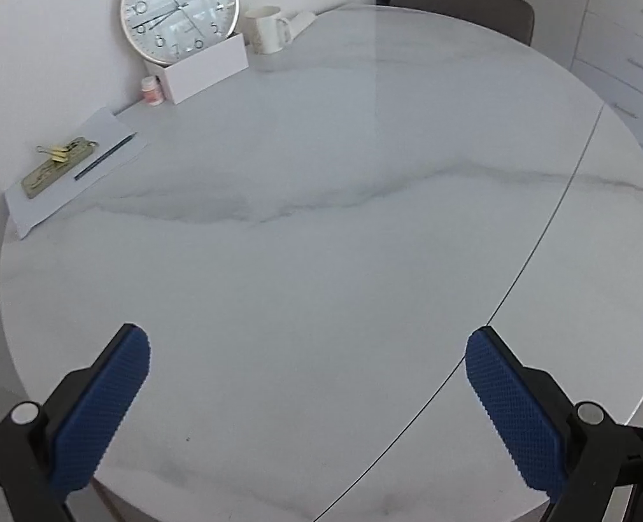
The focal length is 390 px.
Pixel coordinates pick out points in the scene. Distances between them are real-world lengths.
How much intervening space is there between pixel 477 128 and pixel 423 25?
0.470 metres

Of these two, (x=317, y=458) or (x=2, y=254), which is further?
(x=2, y=254)

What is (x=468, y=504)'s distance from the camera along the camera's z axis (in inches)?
11.77

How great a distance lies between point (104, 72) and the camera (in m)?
0.641

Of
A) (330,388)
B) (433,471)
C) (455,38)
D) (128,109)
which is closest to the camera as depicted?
(433,471)

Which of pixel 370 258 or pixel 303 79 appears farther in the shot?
pixel 303 79

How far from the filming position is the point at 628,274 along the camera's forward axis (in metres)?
0.420

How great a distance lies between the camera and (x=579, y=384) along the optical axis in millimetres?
351

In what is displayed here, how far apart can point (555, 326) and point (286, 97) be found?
0.585 metres

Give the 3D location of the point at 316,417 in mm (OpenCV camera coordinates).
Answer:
(-4, 153, 362)

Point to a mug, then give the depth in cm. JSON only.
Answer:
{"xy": [265, 28], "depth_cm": 75.0}

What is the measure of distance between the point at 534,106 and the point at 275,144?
506 millimetres

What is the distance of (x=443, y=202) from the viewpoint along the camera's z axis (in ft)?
1.677

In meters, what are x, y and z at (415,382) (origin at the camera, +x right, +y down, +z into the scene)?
(0.095, 0.124, 0.377)

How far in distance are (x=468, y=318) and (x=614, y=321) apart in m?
0.203

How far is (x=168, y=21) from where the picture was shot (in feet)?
2.101

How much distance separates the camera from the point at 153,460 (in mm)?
336

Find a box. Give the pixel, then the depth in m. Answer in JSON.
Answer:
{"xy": [206, 67], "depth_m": 0.700}

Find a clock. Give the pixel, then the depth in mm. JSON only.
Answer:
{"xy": [179, 4], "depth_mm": 631}

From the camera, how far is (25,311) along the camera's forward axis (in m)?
0.441
